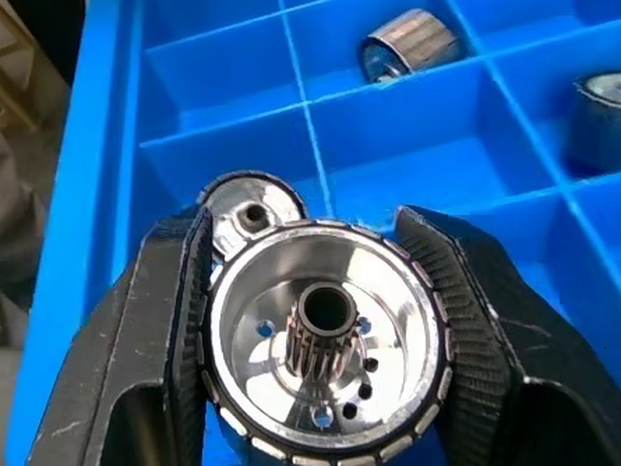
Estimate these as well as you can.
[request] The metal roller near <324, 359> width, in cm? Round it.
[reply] 3
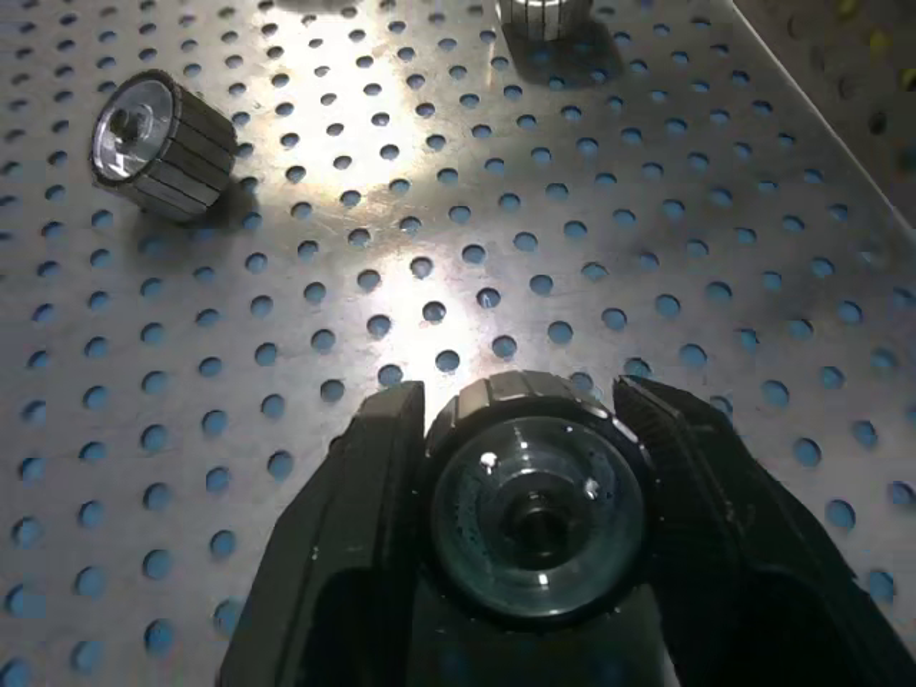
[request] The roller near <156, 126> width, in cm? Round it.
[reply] 4
